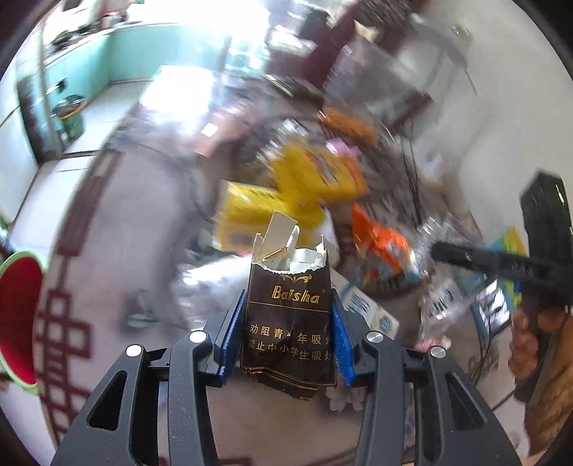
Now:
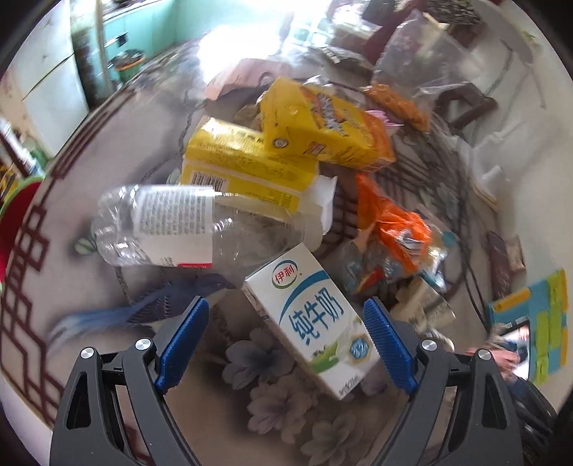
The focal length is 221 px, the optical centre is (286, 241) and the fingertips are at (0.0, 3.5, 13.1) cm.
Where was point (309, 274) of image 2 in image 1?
[342, 287]
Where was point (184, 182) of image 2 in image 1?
[224, 242]
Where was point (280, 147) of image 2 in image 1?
[304, 206]
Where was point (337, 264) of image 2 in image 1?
[350, 273]
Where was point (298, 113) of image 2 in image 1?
[311, 177]
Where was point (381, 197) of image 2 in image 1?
[368, 221]
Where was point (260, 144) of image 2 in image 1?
[282, 202]
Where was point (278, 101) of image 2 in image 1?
[293, 169]
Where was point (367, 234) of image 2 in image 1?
[365, 249]
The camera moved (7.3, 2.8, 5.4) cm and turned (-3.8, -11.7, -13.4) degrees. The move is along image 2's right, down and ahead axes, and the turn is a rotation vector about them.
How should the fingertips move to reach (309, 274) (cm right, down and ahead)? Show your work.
Match in image 1: (342, 287)
Lens distortion: small
With the camera's turn undone = (342, 287) rotated by (3.8, 11.7, 13.4) degrees = (380, 292)
Parallax in x = 380 - 309 = 71 px
Pixels from centre = 380 - 286 = 94 px
Depth = (focal length * move right - pixels from centre * move ahead) / parallax = (221 * 7.3 - 94 * 5.4) / 71 = (1613.3 - 507.6) / 71 = 1105.7 / 71 = 15.6 cm
Right of the camera = (x - centre x) * depth / focal length = (309 - 286) * 15.6 / 221 = 1.6 cm
Down from the camera = (y - centre y) * depth / focal length = (274 - 241) * 15.6 / 221 = 2.3 cm
Offset = (right, down, depth) - fingertips = (1.6, 2.3, 15.6) - (0.0, 3.5, 13.1) = (1.6, -1.2, 2.5) cm
Would the fingertips close on that exact spot? no
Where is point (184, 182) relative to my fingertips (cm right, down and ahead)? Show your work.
Match in image 1: (224, 242)
Lens distortion: too large to triangulate
Estimated depth ~ 17.9 cm
Right of the camera ~ -9.2 cm
Down from the camera ~ -5.3 cm
Offset = (right, down, depth) - fingertips = (-9.2, -5.3, 17.9) - (0.0, 3.5, 13.1) = (-9.2, -8.8, 4.8) cm
Would the fingertips close on that exact spot? no
